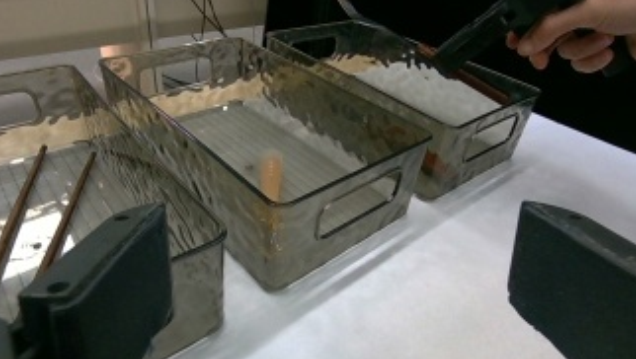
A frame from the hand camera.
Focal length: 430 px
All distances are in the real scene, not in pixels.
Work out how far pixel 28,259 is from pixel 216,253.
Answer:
15.7 centimeters
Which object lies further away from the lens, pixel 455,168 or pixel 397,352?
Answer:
pixel 455,168
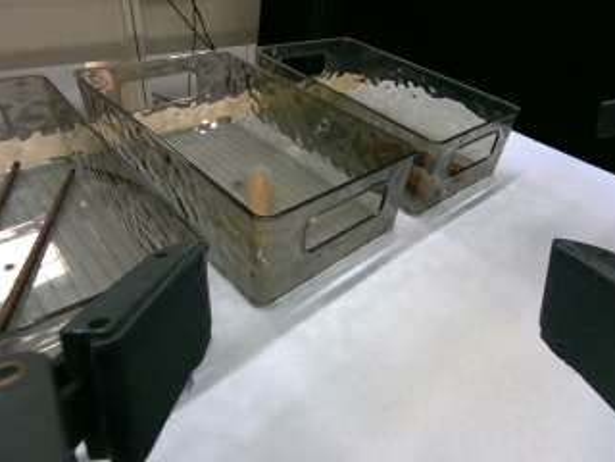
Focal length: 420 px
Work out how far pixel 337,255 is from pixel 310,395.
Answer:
11.0 centimeters
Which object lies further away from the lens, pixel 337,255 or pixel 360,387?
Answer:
pixel 337,255
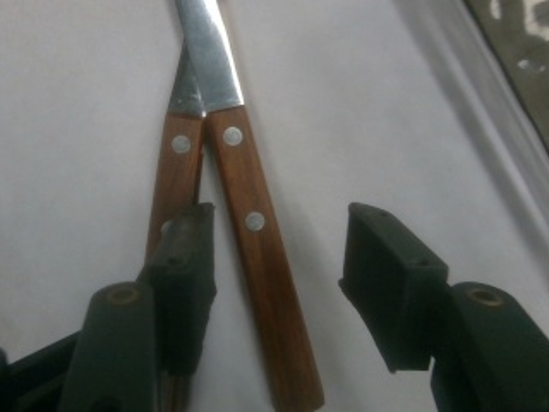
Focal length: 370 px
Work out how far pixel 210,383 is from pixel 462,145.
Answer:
12.4 centimeters
